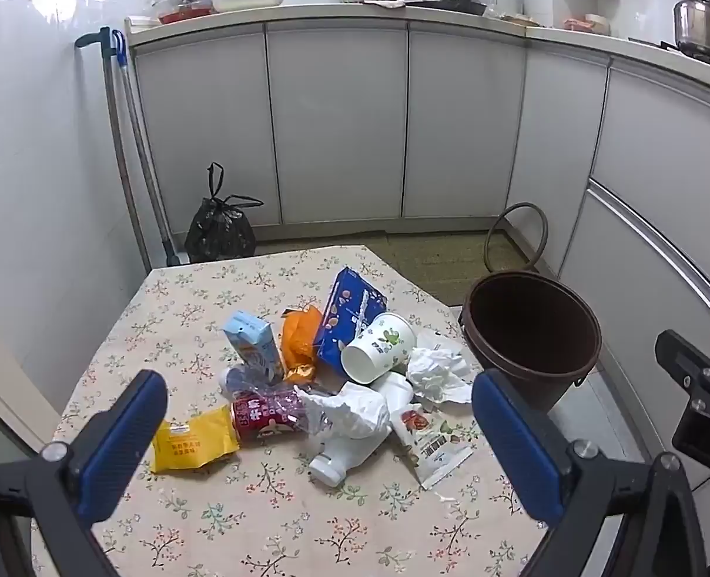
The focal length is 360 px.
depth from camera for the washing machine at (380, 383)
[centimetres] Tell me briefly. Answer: I can't answer that: there isn't a washing machine in the photo.
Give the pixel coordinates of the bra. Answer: I don't see any bra in this image.
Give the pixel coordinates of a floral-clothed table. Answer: (275, 549)
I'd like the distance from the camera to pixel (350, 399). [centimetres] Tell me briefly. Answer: Approximately 36.5 cm.
